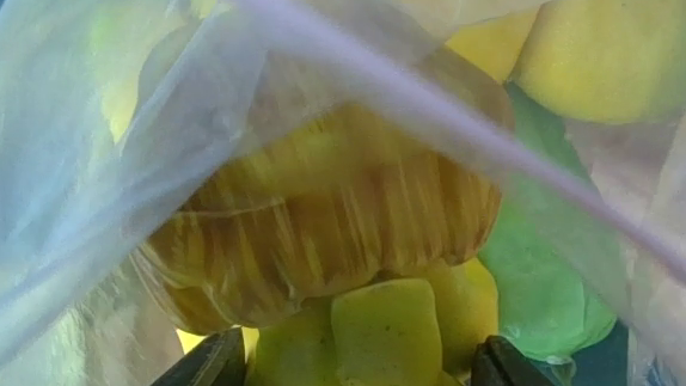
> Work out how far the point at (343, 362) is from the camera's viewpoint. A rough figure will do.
Estimated at 129 mm.
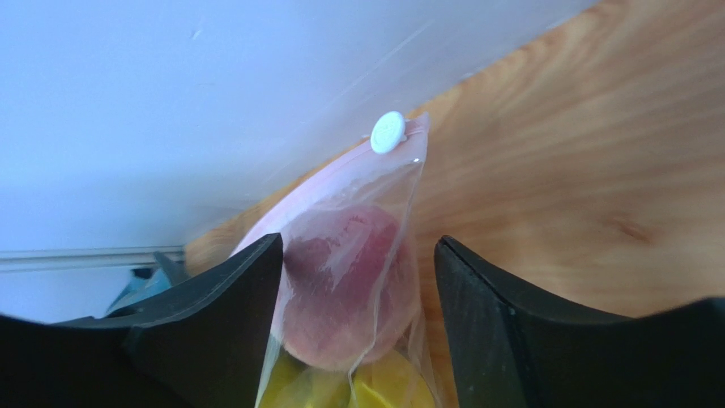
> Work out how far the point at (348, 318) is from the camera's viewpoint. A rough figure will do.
Estimated at 142 mm.
